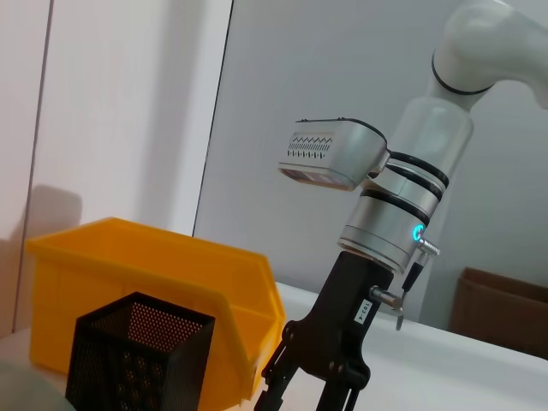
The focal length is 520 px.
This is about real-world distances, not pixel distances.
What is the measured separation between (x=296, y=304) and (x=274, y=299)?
0.248 metres

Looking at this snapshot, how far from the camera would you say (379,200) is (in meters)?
0.386

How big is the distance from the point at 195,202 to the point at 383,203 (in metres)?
0.564

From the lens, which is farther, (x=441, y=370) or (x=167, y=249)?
(x=441, y=370)

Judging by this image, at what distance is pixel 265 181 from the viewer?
2.926 feet

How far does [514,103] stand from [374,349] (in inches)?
93.81

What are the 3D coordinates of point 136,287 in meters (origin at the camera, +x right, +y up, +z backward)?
(-0.109, -0.066, -0.436)

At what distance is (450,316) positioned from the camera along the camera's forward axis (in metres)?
2.789

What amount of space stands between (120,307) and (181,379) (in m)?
0.078

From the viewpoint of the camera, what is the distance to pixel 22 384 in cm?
36.3

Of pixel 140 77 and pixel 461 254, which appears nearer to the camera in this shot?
pixel 140 77

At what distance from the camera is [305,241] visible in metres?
0.890

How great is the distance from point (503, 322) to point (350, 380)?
7.925 ft

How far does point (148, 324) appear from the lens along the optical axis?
0.414 metres

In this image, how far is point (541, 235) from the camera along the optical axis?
2.743 metres

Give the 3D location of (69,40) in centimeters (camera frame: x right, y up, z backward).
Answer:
(-19.1, 16.2, -50.8)

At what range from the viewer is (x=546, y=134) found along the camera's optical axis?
2.658m

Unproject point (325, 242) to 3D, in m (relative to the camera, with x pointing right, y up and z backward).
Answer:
(0.098, -0.059, -0.883)

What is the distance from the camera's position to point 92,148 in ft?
1.925

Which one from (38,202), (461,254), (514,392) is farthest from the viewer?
(461,254)

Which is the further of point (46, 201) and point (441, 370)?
point (441, 370)

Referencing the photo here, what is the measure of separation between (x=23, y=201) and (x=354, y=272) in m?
0.326

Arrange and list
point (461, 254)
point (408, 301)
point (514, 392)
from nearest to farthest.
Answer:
1. point (514, 392)
2. point (408, 301)
3. point (461, 254)
